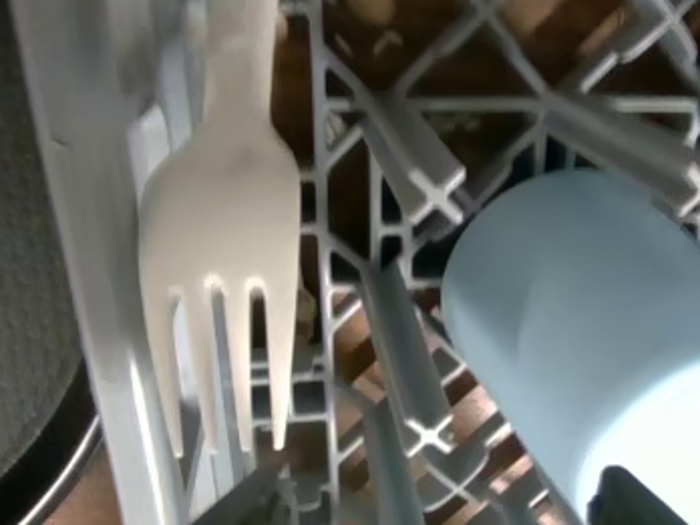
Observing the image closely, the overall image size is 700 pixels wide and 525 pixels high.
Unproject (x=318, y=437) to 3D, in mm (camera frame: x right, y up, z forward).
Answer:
(-10, -62, 236)

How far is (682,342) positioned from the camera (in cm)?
11.8

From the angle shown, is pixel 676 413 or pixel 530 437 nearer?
pixel 676 413

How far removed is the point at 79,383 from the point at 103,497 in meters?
0.053

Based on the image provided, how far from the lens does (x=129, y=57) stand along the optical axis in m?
0.113

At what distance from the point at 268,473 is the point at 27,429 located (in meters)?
0.172

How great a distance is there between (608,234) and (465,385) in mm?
103

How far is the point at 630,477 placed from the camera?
82mm

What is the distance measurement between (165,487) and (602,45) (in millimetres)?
164

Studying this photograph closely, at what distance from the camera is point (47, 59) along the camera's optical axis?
9.3 centimetres

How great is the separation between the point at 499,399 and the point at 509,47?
9.7 centimetres

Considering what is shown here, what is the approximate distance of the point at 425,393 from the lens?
0.141 m

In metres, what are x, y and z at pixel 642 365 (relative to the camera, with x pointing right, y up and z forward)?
(0.056, -0.020, 0.119)

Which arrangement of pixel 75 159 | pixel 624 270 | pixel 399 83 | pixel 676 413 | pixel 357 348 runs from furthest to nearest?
pixel 357 348 → pixel 399 83 → pixel 624 270 → pixel 676 413 → pixel 75 159

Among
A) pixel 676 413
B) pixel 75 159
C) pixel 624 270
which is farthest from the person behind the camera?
pixel 624 270

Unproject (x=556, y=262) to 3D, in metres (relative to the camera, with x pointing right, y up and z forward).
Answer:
(0.050, 0.000, 0.152)

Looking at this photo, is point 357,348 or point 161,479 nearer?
point 161,479

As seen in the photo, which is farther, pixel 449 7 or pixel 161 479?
pixel 449 7

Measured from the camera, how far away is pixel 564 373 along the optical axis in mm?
132

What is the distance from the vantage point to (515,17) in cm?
18.5

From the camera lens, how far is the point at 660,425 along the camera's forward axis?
120 millimetres

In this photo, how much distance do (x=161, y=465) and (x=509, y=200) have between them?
0.113 m

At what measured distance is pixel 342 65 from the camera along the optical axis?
0.178 m
